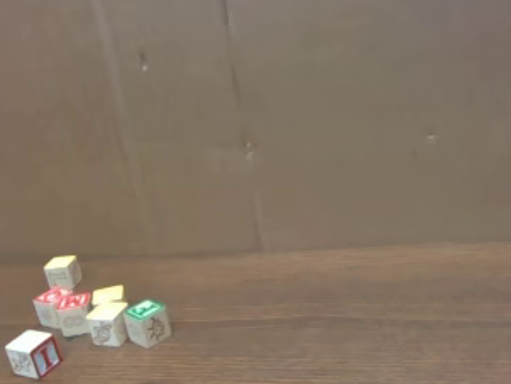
**The cube at (34,354): how wide? Tell me briefly.**
The breadth of the cube at (34,354) is about 46 mm.

**Report the depth value at the cube at (34,354). Tell me briefly.**
Measured from the camera, the cube at (34,354) is 470 mm away.

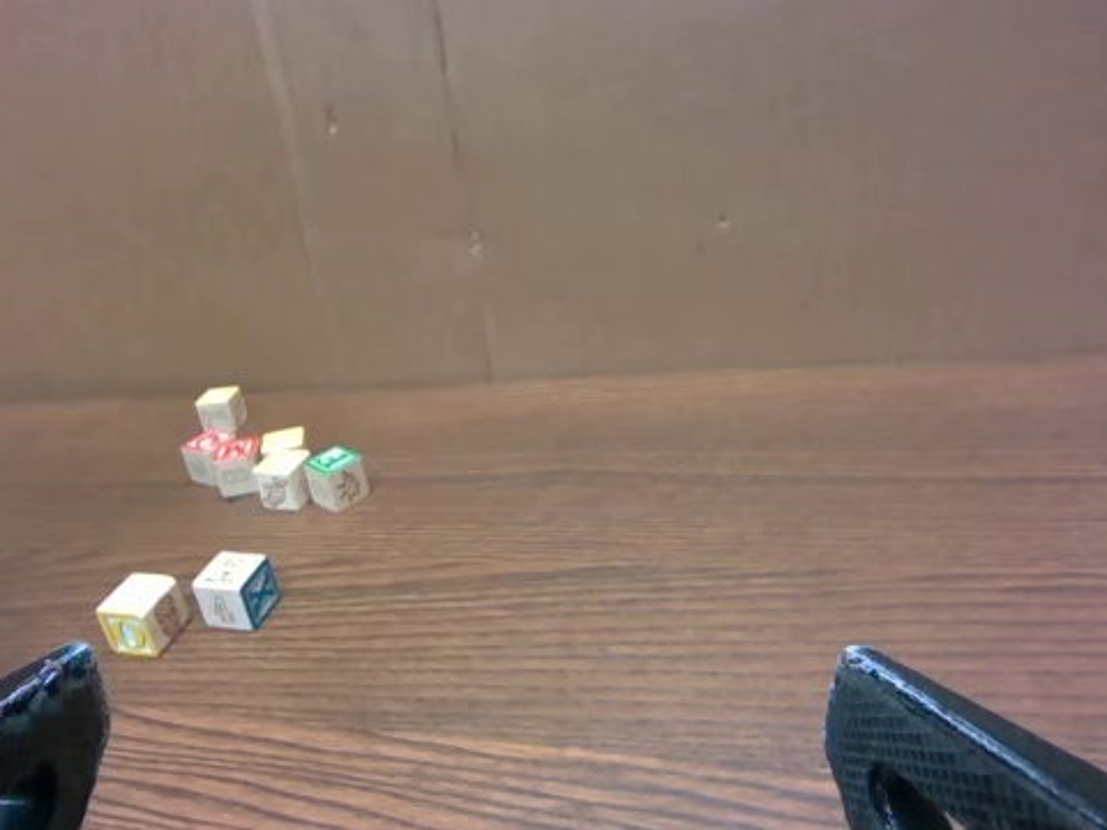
**The block at (141,612): how wide? Tell me briefly.**
The breadth of the block at (141,612) is about 48 mm.

**Report the depth value at the cube at (333,471). Tell me briefly.**
Measured from the camera, the cube at (333,471) is 489 mm away.

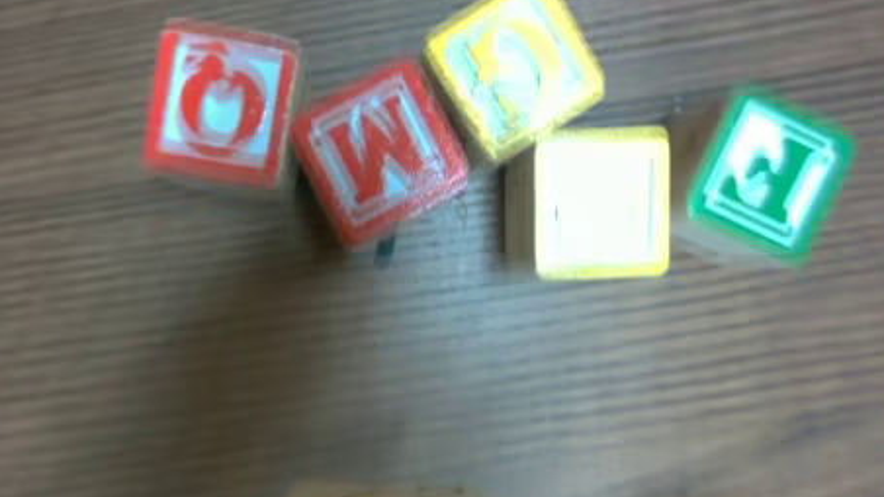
**The tree block at (589,179): how wide? Tell me briefly.**
The breadth of the tree block at (589,179) is about 37 mm.

**Report the depth value at the tree block at (589,179). Tell me briefly.**
Measured from the camera, the tree block at (589,179) is 137 mm away.

